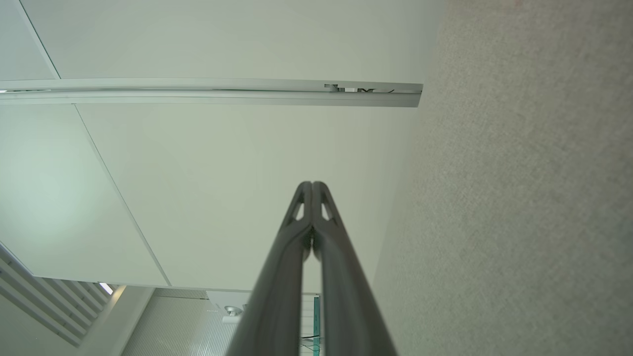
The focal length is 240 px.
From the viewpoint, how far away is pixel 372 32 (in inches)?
22.46

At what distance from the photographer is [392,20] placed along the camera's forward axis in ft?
1.815

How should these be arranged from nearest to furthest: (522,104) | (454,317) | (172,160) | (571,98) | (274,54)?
(571,98) → (522,104) → (454,317) → (274,54) → (172,160)

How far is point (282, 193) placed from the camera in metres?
0.859

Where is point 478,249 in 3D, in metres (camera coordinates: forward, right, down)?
(0.206, 0.141, 0.064)

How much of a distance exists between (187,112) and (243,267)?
0.742m

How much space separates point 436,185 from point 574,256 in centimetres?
16.3

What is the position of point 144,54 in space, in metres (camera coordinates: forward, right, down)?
(0.618, -0.448, -0.316)

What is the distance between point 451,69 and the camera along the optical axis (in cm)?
26.9

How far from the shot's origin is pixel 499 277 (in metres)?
0.182

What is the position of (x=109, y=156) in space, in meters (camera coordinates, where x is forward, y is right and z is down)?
(0.800, -0.701, -0.062)

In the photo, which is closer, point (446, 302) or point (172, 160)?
point (446, 302)

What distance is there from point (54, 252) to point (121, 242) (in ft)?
1.175

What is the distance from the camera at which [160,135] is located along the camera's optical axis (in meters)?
0.749

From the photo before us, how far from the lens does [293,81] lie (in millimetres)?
644

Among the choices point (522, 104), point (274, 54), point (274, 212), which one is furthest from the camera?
point (274, 212)

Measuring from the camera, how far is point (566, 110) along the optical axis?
0.441 feet

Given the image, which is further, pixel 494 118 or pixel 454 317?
pixel 454 317

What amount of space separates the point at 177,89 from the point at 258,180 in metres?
0.358

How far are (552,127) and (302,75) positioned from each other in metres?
0.573

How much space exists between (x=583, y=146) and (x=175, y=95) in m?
0.797

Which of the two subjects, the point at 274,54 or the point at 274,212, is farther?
the point at 274,212

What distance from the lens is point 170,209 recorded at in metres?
0.927
